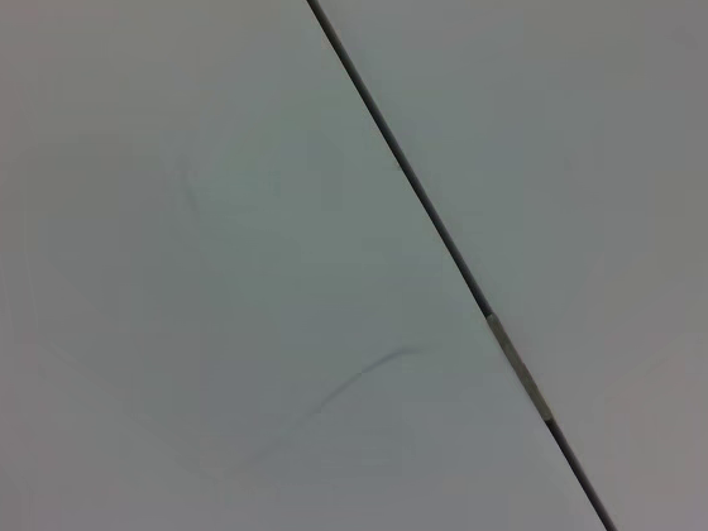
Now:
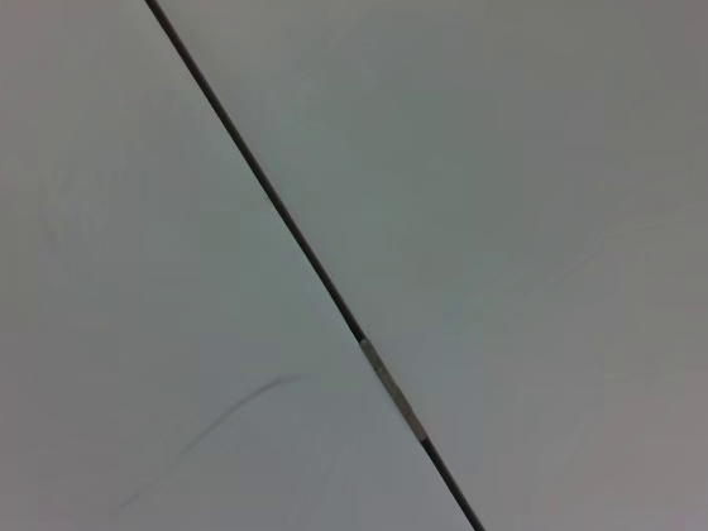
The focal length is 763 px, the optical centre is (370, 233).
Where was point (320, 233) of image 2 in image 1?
[447, 200]
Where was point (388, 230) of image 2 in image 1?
[519, 200]
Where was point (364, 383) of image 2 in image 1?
[488, 358]
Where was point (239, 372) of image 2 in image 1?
[360, 339]
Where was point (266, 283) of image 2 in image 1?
[390, 250]
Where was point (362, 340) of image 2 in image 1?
[489, 316]
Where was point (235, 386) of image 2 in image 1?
[356, 353]
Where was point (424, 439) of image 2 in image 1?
[548, 419]
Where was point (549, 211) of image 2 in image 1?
[695, 185]
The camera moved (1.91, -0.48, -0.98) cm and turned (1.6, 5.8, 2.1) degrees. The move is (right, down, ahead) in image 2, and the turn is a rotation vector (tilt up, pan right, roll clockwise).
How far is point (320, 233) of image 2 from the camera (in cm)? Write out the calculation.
In image 1: (447, 200)
Lens distortion: small
Corrected for the turn = (447, 200) rotated by (-1.6, -5.8, -2.1) degrees = (369, 220)
Disparity in x = 369 - 320 = 49 px
Pixels from centre = 369 - 370 = -1 px
Depth = (focal length * move right - pixels from centre * move ahead) / disparity = (763 * 1.91 - (-1) * (-0.98)) / 49 = (1457.33 - 0.98) / 49 = 1456.35 / 49 = 29.7 cm
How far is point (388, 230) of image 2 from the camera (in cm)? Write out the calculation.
In image 1: (519, 200)
Lens distortion: small
Corrected for the turn = (519, 200) rotated by (-1.6, -5.8, -2.1) degrees = (439, 218)
Disparity in x = 439 - 388 = 51 px
Pixels from centre = 439 - 370 = 69 px
Depth = (focal length * move right - pixels from centre * move ahead) / disparity = (763 * 1.91 - 69 * (-0.98)) / 51 = (1457.33 - (-67.62)) / 51 = 1524.95 / 51 = 29.9 cm
